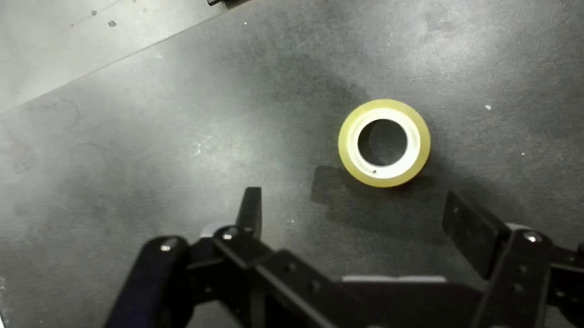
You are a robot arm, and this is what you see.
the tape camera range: 18cm
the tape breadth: 5cm
